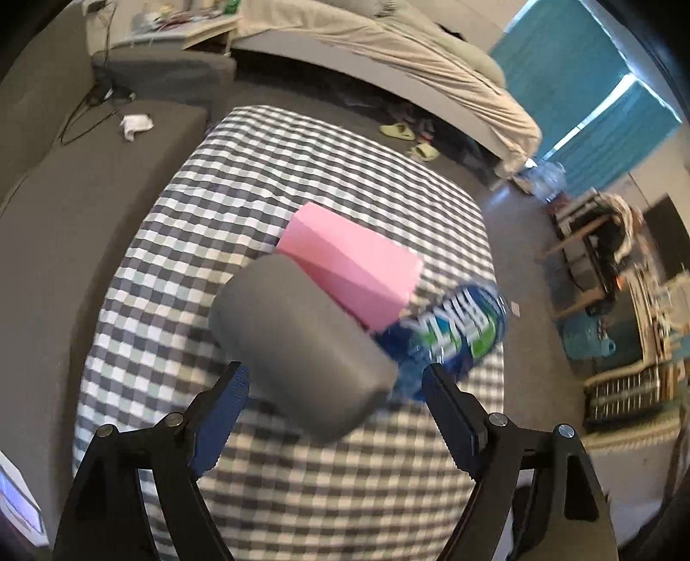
(1) How far apart are the spot at 245,241 and the spot at 356,283 in real space, point to point? Tell me briefly.
Solution: Approximately 100 mm.
(2) Which is at less depth: the spot at 449,247 or the spot at 351,217? Answer in a sentence.
Solution: The spot at 351,217 is closer.
(3) What margin of depth does the spot at 236,77 have over the spot at 356,283? Tell me briefly.
Solution: Roughly 903 mm.
(4) Would you say the spot at 119,358 lies more than 300 mm from where the camera is? Return a boolean.
Solution: false
(5) Quick one: depth of the spot at 245,241? Answer in a sentence.
Solution: That's 208 mm.
(6) Find the distance between the spot at 351,217 and the spot at 119,358. Tell me briefly.
Solution: Best guess: 243 mm.
(7) please estimate depth for the spot at 118,320
Tell me briefly.
Solution: Close to 147 mm.
